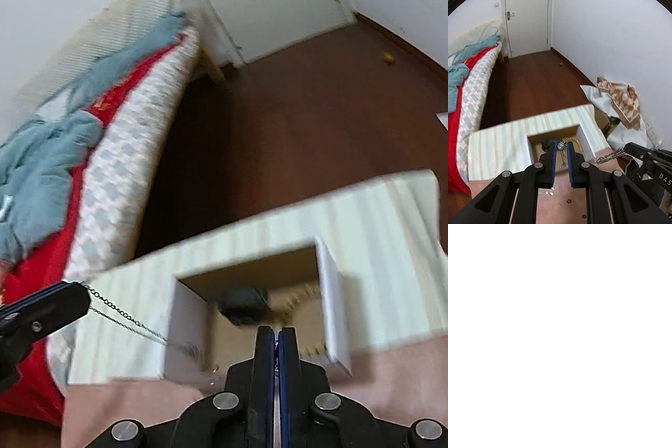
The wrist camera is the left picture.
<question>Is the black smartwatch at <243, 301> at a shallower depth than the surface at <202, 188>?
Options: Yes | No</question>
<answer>Yes</answer>
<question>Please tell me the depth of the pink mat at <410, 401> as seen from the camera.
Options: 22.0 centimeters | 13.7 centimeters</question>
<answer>22.0 centimeters</answer>
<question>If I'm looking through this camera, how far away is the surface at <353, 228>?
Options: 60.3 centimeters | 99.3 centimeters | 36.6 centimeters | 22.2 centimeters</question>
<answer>36.6 centimeters</answer>
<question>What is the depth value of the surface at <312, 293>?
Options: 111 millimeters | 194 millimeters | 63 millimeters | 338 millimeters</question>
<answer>338 millimeters</answer>
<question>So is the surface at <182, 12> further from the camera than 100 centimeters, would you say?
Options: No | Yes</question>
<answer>Yes</answer>
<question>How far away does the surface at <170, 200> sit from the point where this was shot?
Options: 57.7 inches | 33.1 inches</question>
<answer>57.7 inches</answer>
